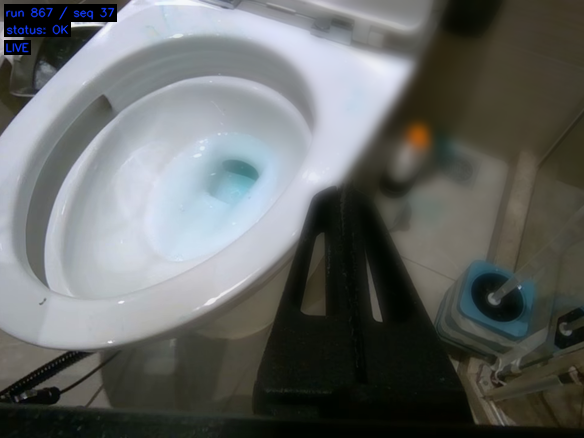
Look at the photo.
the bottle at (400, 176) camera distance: 0.668 metres
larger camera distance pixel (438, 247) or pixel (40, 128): Pixel (438, 247)
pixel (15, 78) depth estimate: 0.656 metres
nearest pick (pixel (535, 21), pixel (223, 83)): Pixel (223, 83)
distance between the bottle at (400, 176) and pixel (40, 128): 0.520 metres
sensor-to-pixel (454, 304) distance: 0.605 metres
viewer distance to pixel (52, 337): 0.312 metres
